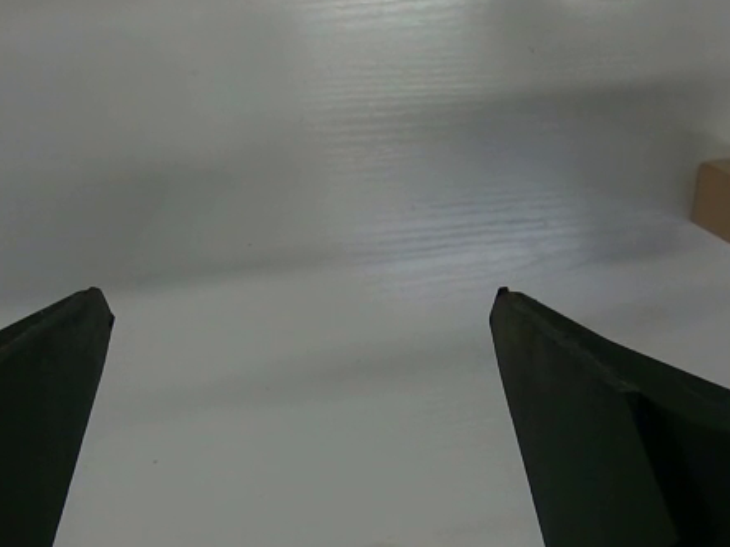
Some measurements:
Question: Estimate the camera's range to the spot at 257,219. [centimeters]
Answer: 26.1 cm

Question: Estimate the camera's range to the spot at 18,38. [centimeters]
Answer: 21.2 cm

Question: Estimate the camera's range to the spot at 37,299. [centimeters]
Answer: 25.6 cm

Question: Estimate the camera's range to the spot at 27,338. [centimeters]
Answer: 10.9 cm

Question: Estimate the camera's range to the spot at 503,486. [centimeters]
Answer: 36.1 cm

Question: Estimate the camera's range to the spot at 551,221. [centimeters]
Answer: 29.2 cm

